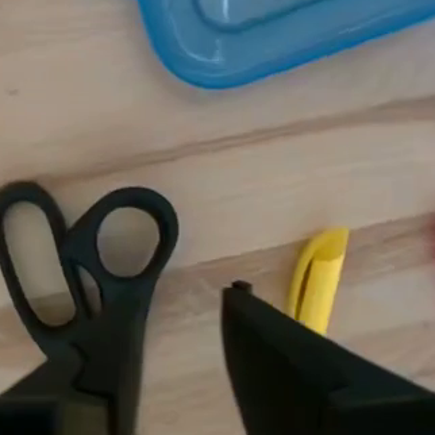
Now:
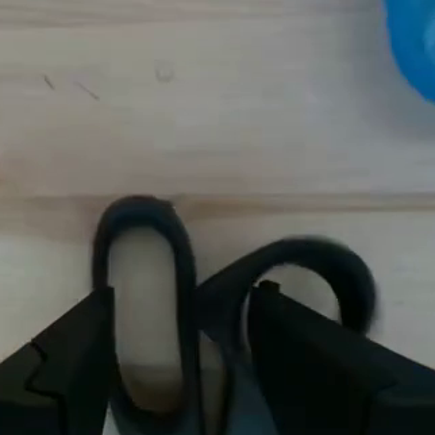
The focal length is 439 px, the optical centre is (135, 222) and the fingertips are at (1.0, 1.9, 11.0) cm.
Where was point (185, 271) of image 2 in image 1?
[57, 227]
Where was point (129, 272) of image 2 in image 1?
[18, 236]
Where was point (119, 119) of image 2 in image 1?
out of view
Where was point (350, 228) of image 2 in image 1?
[154, 175]
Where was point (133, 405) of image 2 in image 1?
[43, 325]
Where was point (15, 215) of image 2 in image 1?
out of view
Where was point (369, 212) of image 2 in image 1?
[164, 162]
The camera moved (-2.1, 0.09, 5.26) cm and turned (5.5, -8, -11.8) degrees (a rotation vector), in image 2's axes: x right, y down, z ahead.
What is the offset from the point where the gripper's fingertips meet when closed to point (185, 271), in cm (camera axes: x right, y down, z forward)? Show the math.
Match in image 1: (57, 227)
Lens distortion: small
Corrected for the turn = (57, 227) rotated by (-5.5, 8, 11.8) degrees = (115, 259)
Shift in x = 115 - 185 = -70 px
Pixels from centre = 115 - 135 = -20 px
Depth = (focal length × move right - pixels from centre × move ahead) / shift = (439 × (-2.1) - (-20) × 5.26) / (-70) = (-921.9 - (-105.2)) / (-70) = -816.7 / (-70) = 11.7 cm
Right of the camera = (x - centre x) × depth / focal length = (185 - 135) × 11.7 / 439 = 1.3 cm
Down from the camera = (y - centre y) × depth / focal length = (271 - 222) × 11.7 / 439 = 1.3 cm
Offset = (right, down, depth) - fingertips = (1.3, 1.3, 11.7) - (1.0, 1.9, 11.0) = (0.3, -0.6, 0.7) cm
Would closing now pinch that exact spot? maybe
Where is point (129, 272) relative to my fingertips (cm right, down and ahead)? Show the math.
Match in image 1: (18, 236)
Lens distortion: small
Corrected for the turn = (18, 236) rotated by (-5.5, 8, 11.8) degrees = (76, 260)
Shift in x = 76 - 129 = -53 px
Pixels from centre = 76 - 135 = -59 px
Depth = (focal length × move right - pixels from centre × move ahead) / shift = (439 × (-2.1) - (-59) × 5.26) / (-53) = (-921.9 - (-310.34)) / (-53) = -611.56 / (-53) = 11.5 cm
Right of the camera = (x - centre x) × depth / focal length = (129 - 135) × 11.5 / 439 = -0.2 cm
Down from the camera = (y - centre y) × depth / focal length = (272 - 222) × 11.5 / 439 = 1.3 cm
Offset = (right, down, depth) - fingertips = (-0.2, 1.3, 11.5) - (1.0, 1.9, 11.0) = (-1.2, -0.6, 0.5) cm
Would closing now pinch that exact spot? maybe
